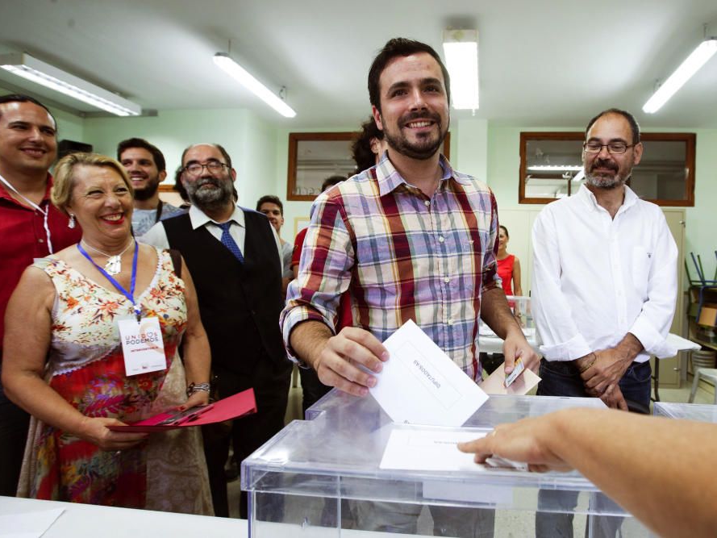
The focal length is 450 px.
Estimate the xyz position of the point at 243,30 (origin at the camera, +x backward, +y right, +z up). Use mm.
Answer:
(-3784, -953, 1994)

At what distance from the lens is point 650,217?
5.66ft

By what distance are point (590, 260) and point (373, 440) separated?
137 cm

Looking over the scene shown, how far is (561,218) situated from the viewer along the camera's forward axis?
176 centimetres

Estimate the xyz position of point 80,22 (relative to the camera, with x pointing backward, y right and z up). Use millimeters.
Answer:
(-3737, -2263, 2012)

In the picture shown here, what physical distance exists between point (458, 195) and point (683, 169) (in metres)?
6.25

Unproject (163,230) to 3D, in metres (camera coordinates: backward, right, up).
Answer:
(-2.01, -0.86, 0.17)

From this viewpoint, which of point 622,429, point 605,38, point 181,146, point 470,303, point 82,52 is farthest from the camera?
point 181,146

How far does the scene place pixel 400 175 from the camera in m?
1.20

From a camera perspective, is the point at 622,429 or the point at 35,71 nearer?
the point at 622,429

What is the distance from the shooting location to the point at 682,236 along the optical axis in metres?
5.33

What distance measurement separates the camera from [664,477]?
30 centimetres

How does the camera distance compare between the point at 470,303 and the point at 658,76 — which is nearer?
the point at 470,303

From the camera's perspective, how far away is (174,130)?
594 centimetres

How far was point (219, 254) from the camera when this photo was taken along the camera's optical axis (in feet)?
6.47

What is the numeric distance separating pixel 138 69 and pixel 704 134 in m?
6.87

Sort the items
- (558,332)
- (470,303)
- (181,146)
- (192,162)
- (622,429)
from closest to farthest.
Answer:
(622,429)
(470,303)
(558,332)
(192,162)
(181,146)

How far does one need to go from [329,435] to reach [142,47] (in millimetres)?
4525

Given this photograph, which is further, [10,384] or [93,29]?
[93,29]

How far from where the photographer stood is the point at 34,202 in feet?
5.54

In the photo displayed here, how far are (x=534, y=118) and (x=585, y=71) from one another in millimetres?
1387

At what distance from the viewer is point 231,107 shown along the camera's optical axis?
5734 mm

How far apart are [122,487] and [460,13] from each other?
361 centimetres
